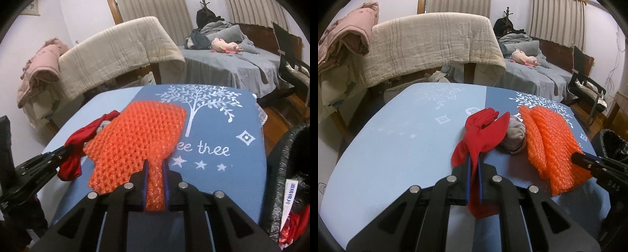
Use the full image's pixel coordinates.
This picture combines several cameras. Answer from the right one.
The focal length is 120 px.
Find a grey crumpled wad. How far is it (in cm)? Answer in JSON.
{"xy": [514, 136], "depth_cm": 15.6}
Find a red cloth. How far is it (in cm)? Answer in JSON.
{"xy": [485, 134], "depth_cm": 14.0}
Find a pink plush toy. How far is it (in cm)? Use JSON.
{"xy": [525, 58], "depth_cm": 98.4}
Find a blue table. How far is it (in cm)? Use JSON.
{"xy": [399, 140], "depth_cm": 18.2}
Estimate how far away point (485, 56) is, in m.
0.504
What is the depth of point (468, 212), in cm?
11.0
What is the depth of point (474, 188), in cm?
9.6
